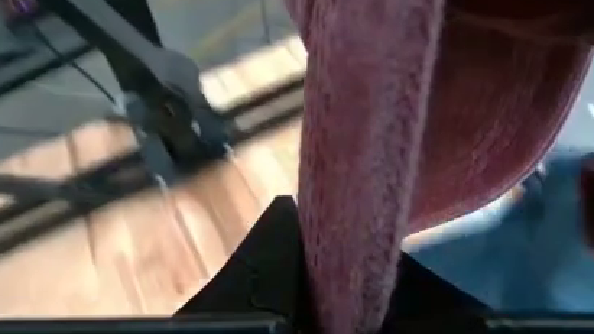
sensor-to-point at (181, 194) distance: 67.0cm
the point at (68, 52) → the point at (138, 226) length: 39.7cm
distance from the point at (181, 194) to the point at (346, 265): 62.6cm
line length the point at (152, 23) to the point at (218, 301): 95.6cm
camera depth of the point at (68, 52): 82.4cm
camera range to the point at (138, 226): 64.6cm
